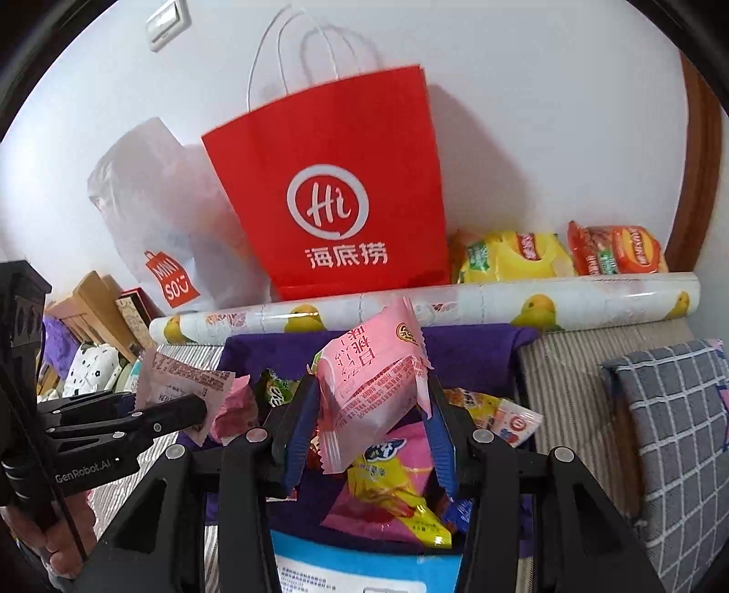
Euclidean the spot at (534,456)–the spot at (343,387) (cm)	8.0
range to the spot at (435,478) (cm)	15.5
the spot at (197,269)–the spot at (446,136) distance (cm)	36.0
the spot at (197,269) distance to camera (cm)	31.4
